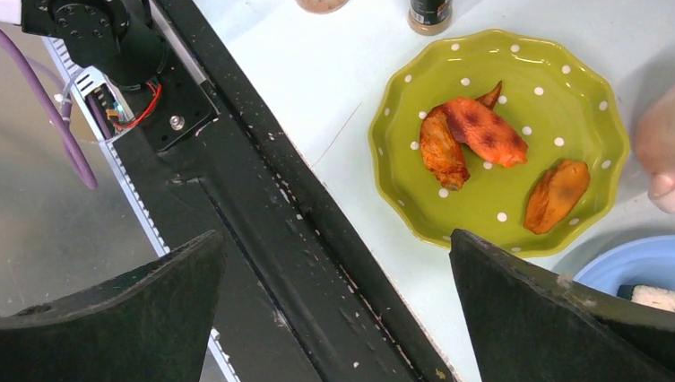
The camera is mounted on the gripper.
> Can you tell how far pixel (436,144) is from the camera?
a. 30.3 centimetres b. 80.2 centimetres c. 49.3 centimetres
a. 30.3 centimetres
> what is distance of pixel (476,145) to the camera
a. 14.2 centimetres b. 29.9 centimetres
b. 29.9 centimetres
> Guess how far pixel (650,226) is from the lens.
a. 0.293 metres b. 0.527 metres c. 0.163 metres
a. 0.293 metres
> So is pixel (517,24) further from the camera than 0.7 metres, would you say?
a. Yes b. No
b. No
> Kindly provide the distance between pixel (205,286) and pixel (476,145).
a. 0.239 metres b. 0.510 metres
a. 0.239 metres
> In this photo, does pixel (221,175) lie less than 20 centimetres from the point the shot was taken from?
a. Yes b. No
b. No
